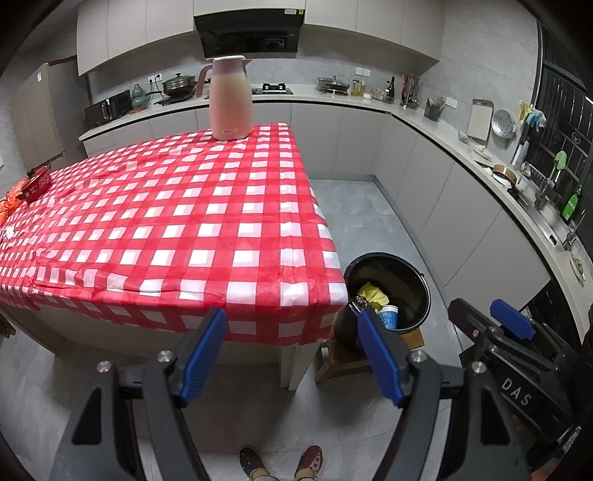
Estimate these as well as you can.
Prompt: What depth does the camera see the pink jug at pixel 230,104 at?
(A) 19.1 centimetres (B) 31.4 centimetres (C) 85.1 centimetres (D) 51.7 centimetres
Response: D

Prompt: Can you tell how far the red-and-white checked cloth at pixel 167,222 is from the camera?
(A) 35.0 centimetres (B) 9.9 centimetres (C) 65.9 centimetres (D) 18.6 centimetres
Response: A

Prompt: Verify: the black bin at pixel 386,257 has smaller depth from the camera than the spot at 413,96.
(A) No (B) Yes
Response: B

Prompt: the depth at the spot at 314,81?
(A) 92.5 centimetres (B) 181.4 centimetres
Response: B

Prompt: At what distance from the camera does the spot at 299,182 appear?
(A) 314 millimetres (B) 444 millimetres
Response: B

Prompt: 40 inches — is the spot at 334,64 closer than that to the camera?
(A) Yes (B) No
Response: B

